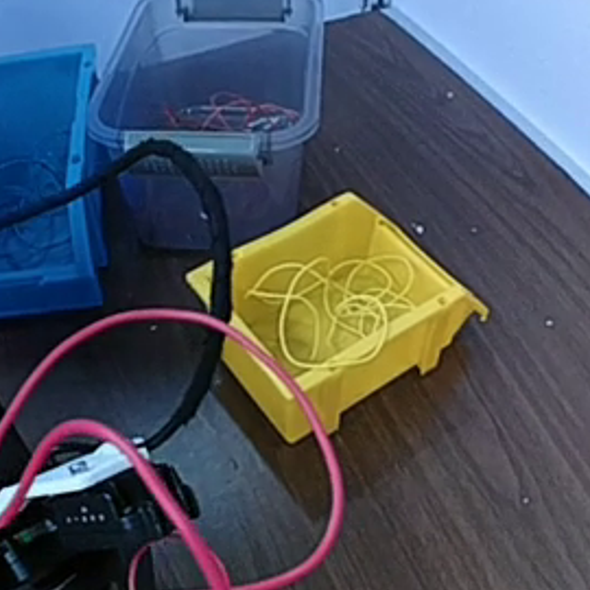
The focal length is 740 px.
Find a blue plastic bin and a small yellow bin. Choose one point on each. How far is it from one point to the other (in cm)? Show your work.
Blue plastic bin: pixel (1, 130), depth ~ 67.8 cm
Small yellow bin: pixel (346, 232), depth ~ 54.3 cm
Difference in the image plane ~ 31.6 cm
Depth difference = 67.8 - 54.3 = 13.5 cm
Distance = sqrt(difference in the image plane**2 + depth difference**2) = sqrt(31.6**2 + 13.5**2) = 34.4 cm
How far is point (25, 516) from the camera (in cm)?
28.8
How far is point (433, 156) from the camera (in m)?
0.680
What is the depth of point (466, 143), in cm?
69.3
